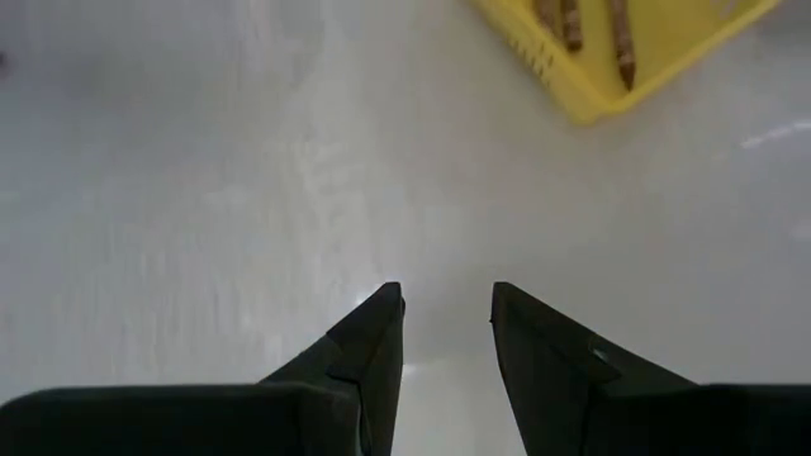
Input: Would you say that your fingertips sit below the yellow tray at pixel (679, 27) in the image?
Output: yes
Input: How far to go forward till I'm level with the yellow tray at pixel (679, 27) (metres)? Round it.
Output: 0.14
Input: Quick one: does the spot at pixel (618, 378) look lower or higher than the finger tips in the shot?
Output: lower
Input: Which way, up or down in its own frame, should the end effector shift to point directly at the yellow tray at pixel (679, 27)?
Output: up
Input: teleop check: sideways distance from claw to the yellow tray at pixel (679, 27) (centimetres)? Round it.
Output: right 13
